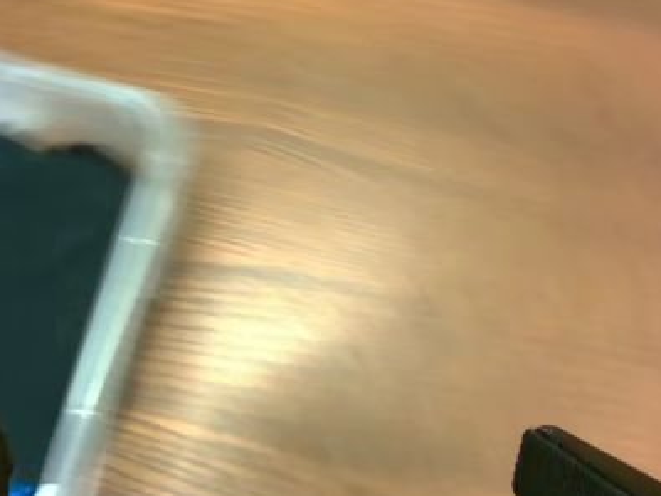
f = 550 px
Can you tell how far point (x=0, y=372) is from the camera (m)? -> around 0.287 meters
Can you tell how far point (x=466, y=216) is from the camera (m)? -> around 0.406 meters
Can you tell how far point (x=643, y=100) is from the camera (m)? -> around 0.437 meters
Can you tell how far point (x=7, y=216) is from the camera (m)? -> around 0.295 meters
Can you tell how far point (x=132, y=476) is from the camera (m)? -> around 0.349 meters
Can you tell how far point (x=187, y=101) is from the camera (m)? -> around 0.407 meters
